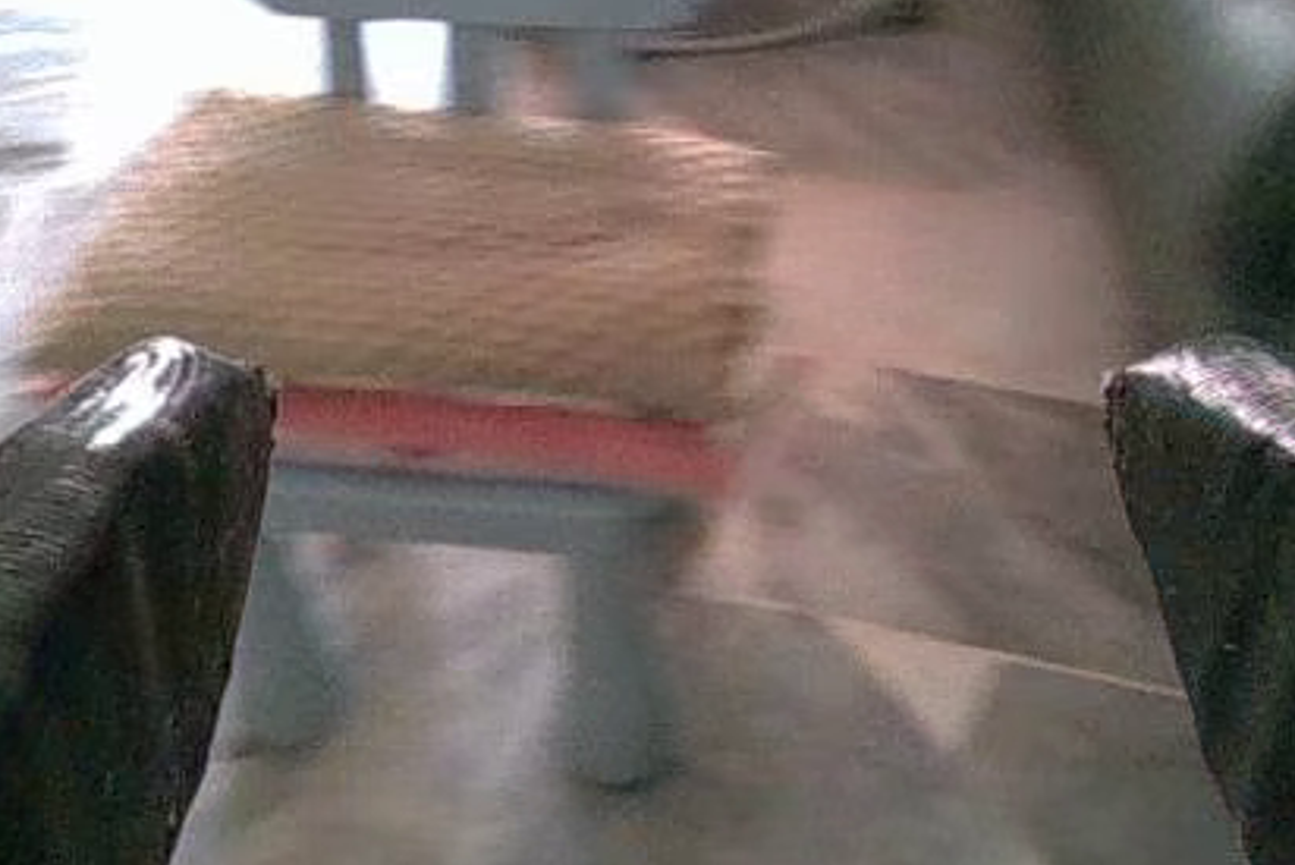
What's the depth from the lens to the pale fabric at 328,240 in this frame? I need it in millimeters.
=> 811 mm
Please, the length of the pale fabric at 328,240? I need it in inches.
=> 17.0 in
